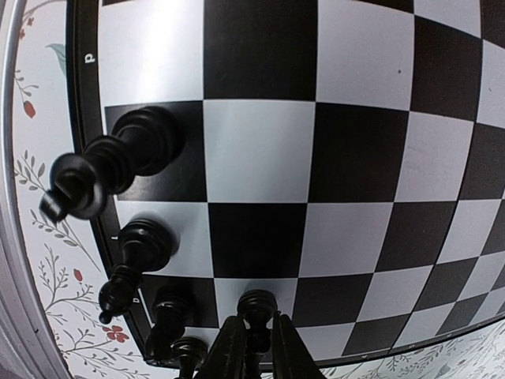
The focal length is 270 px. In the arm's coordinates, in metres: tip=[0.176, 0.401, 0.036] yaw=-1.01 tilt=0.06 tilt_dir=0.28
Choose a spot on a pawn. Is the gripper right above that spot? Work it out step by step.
Pawn: at (146, 244)
Going straight down, the gripper lands at: (257, 325)
Offset right in the image ≈ -0.035 m
Offset up in the image ≈ 0.038 m
Image right, in the arm's axes = (cos(yaw), sin(yaw)) = (cos(-1.01), sin(-1.01)) = (0.532, -0.847)
Image up, in the arm's axes = (-sin(yaw), cos(yaw)) = (0.847, 0.532)
Move = offset right * image right + offset up * image up = -0.035 * (0.532, -0.847) + 0.038 * (0.847, 0.532) = (0.014, 0.050) m
New position = tip + move = (0.176, 0.401) + (0.014, 0.050) = (0.190, 0.451) m
Length of the move = sqrt(0.014^2 + 0.050^2) = 0.052 m
Lined up (within 0.02 m)? 0.052 >= 0.02, so no
